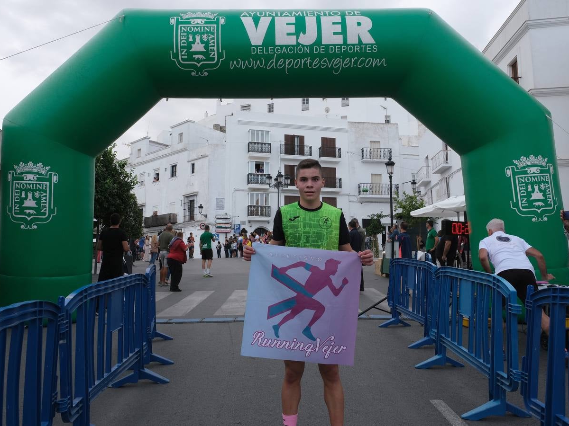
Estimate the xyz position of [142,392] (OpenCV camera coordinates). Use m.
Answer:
(-1.35, 1.71, 4.41)

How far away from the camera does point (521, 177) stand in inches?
276

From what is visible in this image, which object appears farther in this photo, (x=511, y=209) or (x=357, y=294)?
(x=511, y=209)

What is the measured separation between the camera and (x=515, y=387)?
3562mm

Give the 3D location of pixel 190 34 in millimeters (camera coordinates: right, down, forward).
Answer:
(-1483, -2834, 7375)

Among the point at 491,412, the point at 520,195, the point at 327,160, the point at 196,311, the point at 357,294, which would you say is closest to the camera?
the point at 357,294

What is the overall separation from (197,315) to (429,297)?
14.7ft

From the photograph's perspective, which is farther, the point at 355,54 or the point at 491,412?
the point at 355,54

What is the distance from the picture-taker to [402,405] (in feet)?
13.2

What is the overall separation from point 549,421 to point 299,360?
1648 millimetres

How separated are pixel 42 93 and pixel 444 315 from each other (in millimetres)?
6620

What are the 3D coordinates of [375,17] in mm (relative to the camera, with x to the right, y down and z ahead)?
(1471, -3154, 7569)

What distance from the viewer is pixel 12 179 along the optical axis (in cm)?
712

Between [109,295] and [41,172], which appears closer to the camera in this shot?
[109,295]

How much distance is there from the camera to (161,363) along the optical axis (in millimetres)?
5388

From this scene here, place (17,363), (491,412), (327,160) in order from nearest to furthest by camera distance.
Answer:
(17,363)
(491,412)
(327,160)

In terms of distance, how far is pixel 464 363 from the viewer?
17.7 feet

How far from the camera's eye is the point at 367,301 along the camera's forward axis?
10130mm

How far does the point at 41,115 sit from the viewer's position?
282 inches

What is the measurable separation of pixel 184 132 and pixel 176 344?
43.3 meters

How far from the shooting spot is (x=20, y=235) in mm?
7029

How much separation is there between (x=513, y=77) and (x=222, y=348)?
20694mm

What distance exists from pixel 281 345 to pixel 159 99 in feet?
20.8
